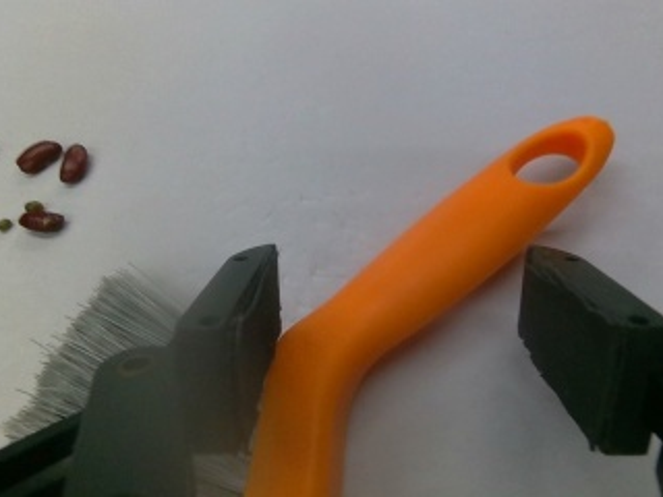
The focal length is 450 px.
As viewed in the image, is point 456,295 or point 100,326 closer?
point 456,295

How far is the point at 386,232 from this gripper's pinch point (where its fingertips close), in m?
0.028

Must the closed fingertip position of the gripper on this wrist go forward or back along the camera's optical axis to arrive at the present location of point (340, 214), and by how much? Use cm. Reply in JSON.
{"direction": "forward", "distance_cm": 3.2}

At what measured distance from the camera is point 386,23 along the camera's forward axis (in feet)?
0.644

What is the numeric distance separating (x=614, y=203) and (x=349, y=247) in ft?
0.263

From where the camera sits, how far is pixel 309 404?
0.084 meters

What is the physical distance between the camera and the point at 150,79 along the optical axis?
7.94 inches

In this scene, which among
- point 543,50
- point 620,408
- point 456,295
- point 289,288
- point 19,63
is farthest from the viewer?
point 19,63

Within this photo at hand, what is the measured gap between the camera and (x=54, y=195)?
0.170 meters

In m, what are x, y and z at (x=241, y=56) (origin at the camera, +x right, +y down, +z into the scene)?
(-0.039, -0.084, 0.200)

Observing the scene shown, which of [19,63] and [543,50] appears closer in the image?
[543,50]

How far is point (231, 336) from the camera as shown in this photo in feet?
0.228

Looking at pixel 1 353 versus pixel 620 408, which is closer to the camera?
pixel 620 408

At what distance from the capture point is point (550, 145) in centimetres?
12.2

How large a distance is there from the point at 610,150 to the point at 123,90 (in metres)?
0.190

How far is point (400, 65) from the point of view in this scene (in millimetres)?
179

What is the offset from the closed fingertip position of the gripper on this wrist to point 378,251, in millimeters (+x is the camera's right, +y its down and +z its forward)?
(-2, -5, 22)

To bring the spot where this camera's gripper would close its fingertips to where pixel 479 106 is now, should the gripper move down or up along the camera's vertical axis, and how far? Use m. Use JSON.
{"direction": "up", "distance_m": 0.058}

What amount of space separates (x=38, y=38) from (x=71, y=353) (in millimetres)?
188

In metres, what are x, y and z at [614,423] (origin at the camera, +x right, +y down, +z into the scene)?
(0.042, 0.026, 0.064)

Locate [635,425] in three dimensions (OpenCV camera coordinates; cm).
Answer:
(4.5, 2.7, 6.4)

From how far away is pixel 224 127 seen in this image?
0.176m

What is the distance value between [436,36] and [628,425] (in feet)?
0.551

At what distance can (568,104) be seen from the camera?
6.02 inches

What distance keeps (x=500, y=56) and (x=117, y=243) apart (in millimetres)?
157

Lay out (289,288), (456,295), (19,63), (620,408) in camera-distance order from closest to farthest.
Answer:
(620,408)
(456,295)
(289,288)
(19,63)

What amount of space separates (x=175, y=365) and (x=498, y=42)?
174 millimetres
